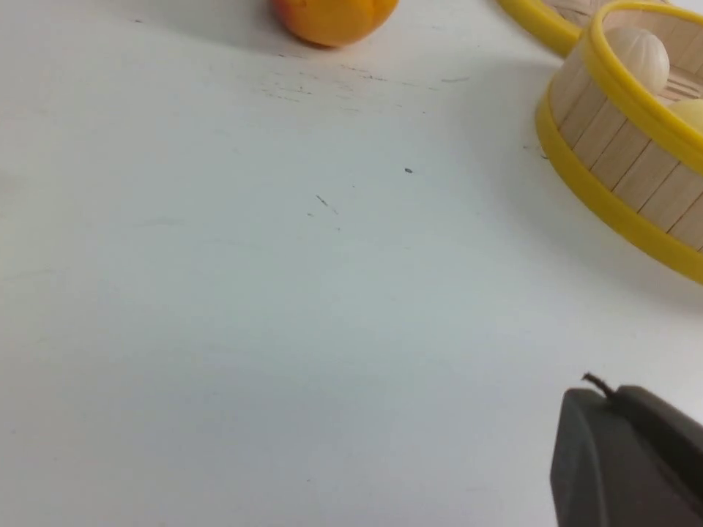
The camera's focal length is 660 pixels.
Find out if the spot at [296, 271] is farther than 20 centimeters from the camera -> yes
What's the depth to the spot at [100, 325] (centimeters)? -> 23.0 centimeters
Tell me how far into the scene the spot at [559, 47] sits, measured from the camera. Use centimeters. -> 51.6 centimeters
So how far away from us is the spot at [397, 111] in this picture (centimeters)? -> 38.8 centimeters
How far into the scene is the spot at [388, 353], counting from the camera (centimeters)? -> 26.1 centimeters
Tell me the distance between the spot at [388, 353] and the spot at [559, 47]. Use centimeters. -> 35.7 centimeters
